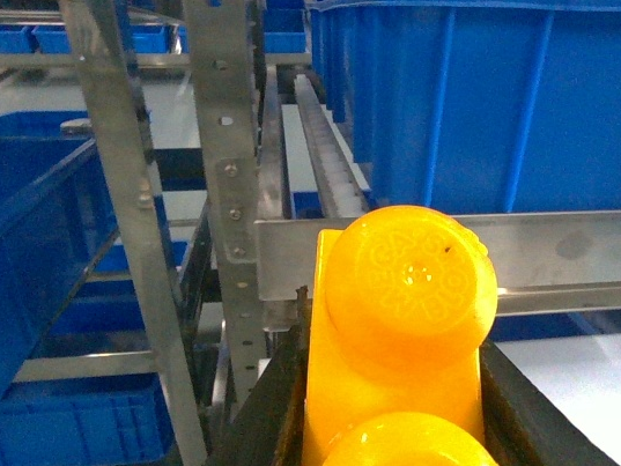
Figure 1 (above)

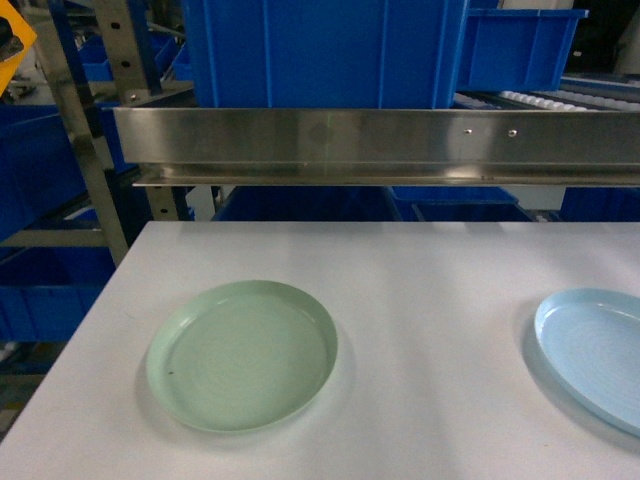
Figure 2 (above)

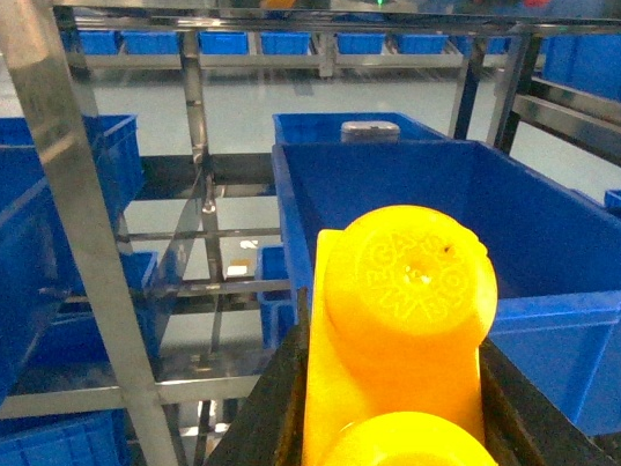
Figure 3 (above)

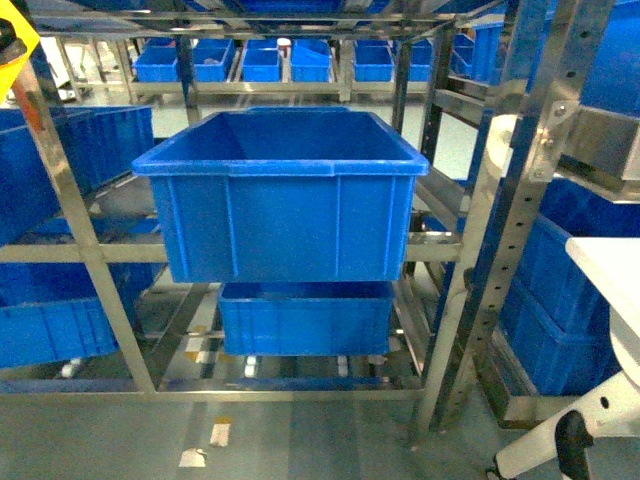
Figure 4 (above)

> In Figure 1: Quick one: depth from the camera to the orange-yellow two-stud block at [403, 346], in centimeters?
Depth: 6.8 centimeters.
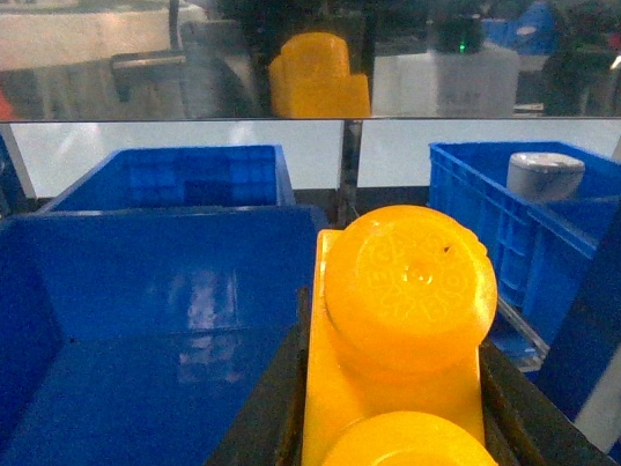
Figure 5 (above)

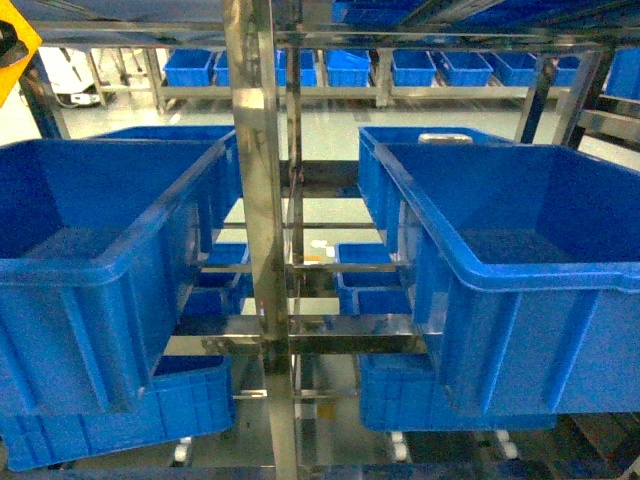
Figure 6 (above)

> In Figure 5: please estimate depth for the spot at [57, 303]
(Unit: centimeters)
It's about 57.9 centimeters away.
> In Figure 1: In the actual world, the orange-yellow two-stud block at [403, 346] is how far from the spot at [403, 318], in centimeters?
Just about 0.4 centimeters.
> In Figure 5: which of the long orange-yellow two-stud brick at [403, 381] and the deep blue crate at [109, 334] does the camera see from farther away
It's the deep blue crate.
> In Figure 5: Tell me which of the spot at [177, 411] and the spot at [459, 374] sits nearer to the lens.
I'd say the spot at [459, 374].
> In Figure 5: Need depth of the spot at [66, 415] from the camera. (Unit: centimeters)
The spot at [66, 415] sits about 49.5 centimeters away.
